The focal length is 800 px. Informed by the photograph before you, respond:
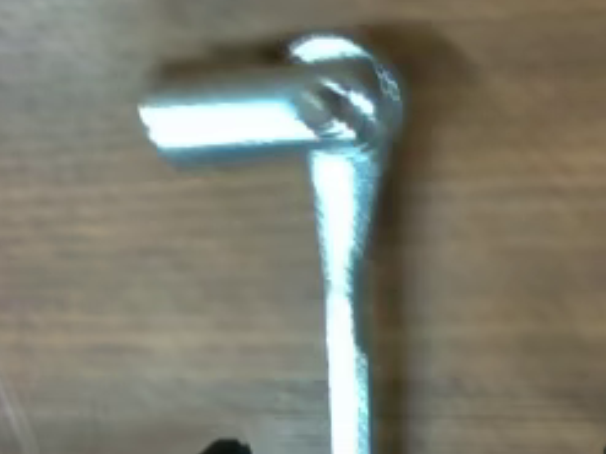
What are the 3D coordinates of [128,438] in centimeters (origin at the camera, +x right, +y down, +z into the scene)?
(-3.3, 4.0, 16.2)

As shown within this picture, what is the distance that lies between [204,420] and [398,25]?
0.272ft

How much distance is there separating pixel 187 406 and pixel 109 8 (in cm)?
7.3

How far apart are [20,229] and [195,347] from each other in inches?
1.47

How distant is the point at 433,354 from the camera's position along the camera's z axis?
134mm

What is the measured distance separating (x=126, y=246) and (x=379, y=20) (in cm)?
6.1

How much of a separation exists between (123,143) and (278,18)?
0.04m

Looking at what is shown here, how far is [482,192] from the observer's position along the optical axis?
0.395 feet

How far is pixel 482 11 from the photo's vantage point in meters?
0.11

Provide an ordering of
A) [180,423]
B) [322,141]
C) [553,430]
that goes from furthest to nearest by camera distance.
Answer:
[180,423], [553,430], [322,141]

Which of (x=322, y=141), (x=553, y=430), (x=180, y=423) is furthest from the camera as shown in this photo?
(x=180, y=423)

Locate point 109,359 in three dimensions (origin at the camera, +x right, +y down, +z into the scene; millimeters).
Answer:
(-35, 24, 156)

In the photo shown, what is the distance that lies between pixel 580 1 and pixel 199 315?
8.4cm

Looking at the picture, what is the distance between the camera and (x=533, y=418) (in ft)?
0.43

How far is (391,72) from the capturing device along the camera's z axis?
11.7 cm

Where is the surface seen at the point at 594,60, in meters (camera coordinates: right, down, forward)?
(0.042, -0.024, 0.108)

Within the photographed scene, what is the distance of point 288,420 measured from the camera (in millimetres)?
149

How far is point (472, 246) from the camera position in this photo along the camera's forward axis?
12.4cm

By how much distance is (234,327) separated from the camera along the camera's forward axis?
0.474 ft

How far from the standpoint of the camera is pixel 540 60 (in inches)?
4.33

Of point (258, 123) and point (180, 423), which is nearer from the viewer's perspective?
point (258, 123)
